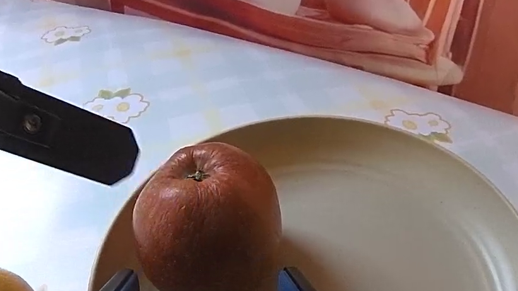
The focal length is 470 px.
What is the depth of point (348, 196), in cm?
23.6
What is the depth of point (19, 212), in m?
0.255
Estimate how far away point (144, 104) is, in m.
0.320
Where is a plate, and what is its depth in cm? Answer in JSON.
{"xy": [452, 231], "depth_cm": 20.7}
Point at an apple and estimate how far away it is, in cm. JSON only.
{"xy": [206, 225], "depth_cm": 16.9}
